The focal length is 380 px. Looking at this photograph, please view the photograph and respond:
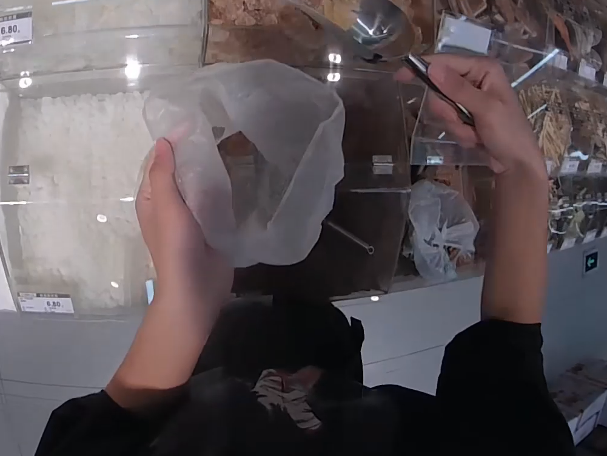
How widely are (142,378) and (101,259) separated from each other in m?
0.350

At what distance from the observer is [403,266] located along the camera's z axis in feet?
2.766

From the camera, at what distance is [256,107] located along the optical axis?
0.366m

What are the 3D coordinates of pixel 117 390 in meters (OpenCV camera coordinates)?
(-0.173, 0.165, 0.311)

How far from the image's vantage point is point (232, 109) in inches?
15.46

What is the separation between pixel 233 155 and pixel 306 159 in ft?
0.587

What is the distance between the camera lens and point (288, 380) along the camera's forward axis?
0.377 metres

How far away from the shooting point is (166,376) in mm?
302

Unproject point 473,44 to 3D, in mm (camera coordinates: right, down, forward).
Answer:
(290, -278, 508)

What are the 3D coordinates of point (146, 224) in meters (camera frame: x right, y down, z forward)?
(-0.119, -0.002, 0.269)

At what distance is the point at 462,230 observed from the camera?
2.538 feet

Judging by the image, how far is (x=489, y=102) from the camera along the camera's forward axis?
0.867 ft

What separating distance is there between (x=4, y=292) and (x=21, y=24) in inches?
16.94

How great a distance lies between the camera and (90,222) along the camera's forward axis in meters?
0.561

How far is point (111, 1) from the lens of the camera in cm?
38.1
